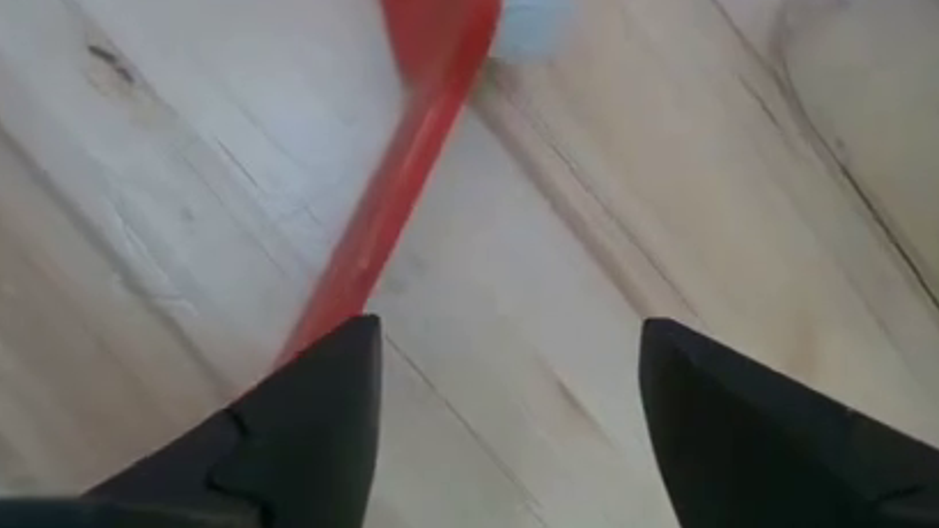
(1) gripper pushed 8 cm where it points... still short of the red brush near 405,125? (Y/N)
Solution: N
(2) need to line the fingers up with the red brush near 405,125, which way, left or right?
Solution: left
